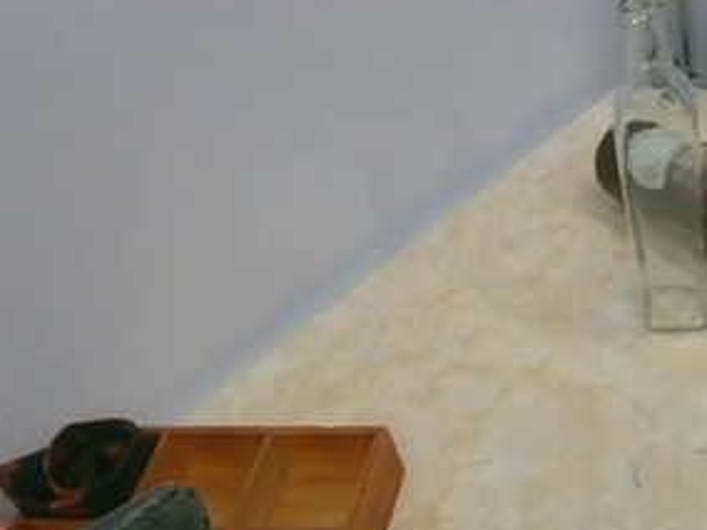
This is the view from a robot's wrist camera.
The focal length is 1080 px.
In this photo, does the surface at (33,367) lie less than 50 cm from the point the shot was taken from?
No.
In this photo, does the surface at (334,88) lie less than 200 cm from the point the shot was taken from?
Yes.
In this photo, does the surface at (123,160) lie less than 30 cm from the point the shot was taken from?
No.
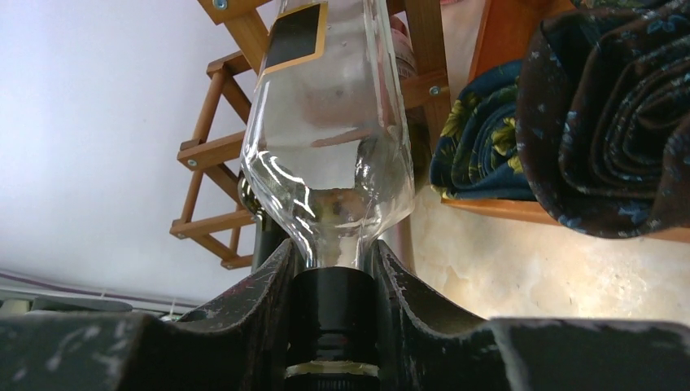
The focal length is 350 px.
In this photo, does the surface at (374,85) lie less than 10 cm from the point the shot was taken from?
No.
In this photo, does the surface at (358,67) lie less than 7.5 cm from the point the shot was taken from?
No.
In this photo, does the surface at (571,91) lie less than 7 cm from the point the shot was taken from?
No.
